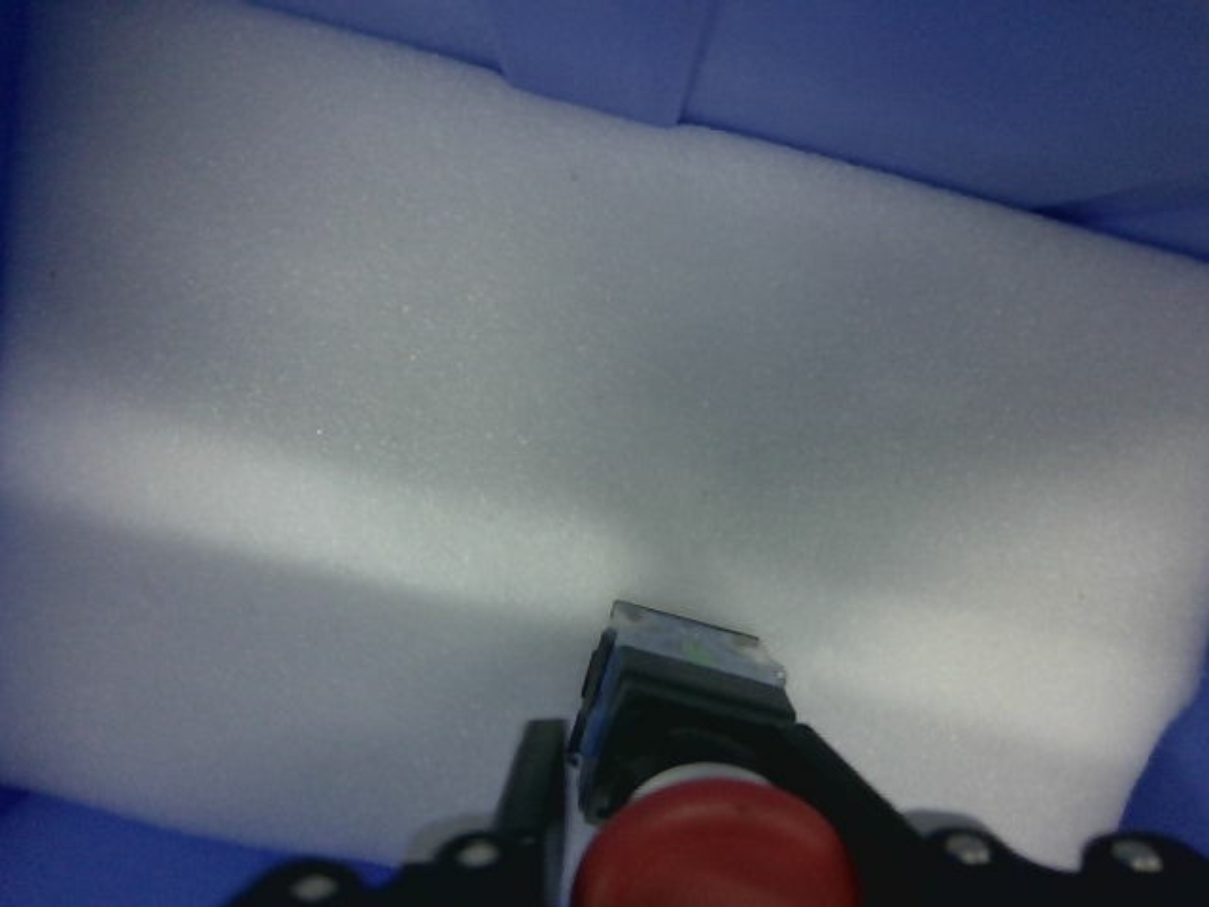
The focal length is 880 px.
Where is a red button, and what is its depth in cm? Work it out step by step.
Position in the image: (699, 841)
Endpoints: (592, 843), (841, 843)
Apparent size = 841 − 592 = 249 px
Actual size ≈ 3.3 cm
Depth = focal length × actual size / apparent size = 880 × 3.3 / 249 = 11.7 cm
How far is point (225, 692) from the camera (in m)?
0.191
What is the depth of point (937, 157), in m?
0.156
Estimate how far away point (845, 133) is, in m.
0.155
